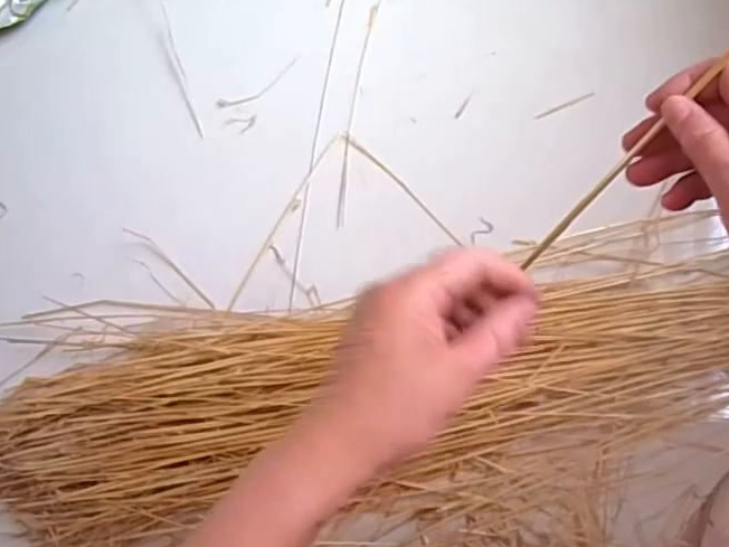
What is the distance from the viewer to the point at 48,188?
2.866ft

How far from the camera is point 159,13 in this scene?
3.014ft

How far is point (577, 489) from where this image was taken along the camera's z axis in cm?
64.5

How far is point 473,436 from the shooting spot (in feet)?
2.20

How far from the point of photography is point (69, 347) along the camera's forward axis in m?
0.79

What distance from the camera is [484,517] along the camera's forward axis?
0.67 metres

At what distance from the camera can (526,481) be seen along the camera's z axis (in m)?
0.67

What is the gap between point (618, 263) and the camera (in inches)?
28.02

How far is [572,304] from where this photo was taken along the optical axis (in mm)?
675
